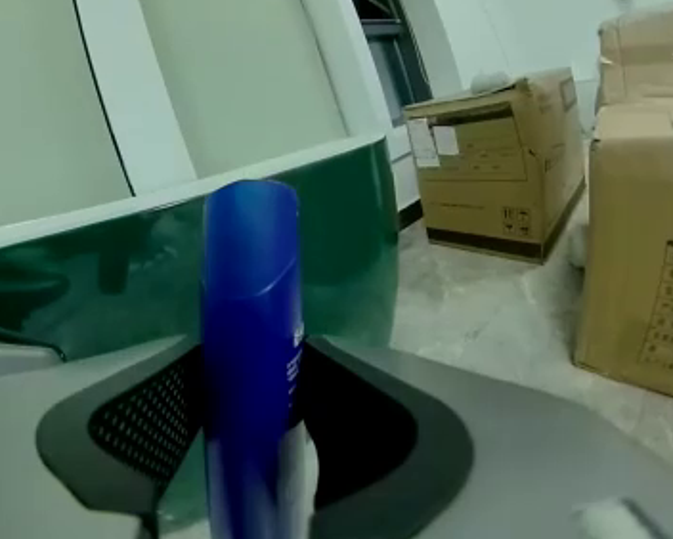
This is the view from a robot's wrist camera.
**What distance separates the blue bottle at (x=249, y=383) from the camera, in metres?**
Roughly 0.082 m from the viewpoint.

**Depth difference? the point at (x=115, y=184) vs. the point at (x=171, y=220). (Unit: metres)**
Approximately 0.528 m.

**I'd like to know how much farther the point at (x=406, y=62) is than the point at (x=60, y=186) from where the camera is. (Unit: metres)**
By about 0.938 m.

